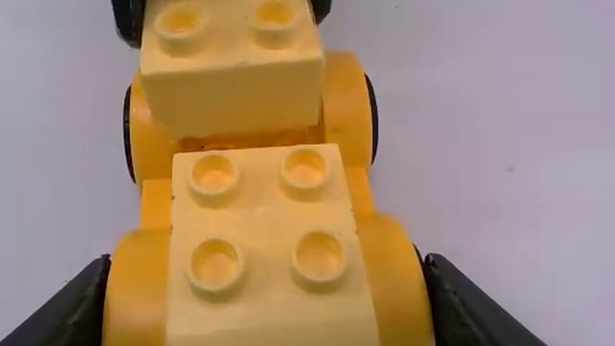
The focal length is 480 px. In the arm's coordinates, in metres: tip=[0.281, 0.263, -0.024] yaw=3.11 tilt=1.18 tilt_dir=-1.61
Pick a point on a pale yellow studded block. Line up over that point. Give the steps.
Pale yellow studded block: at (265, 239)
Going straight down, the gripper lands at: (271, 285)
Offset right in the image ~ -0.002 m
Offset up in the image ~ -0.001 m
Image right, in the arm's axes = (cos(yaw), sin(yaw)) = (cos(3.11), sin(3.11)) = (-1.000, 0.032)
Image up, in the arm's axes = (-sin(yaw), cos(yaw)) = (-0.032, -1.000)
Move = offset right * image right + offset up * image up = -0.002 * (-1.000, 0.032) + (-0.001) * (-0.032, -1.000) = (0.002, 0.001) m
Goal = tip + move = (0.281, 0.263) + (0.002, 0.001) = (0.283, 0.264) m
Length of the move = sqrt(0.002**2 + 0.001**2) = 0.002 m
Already lined up (within 0.02 m)? 0.002 < 0.02, so yes
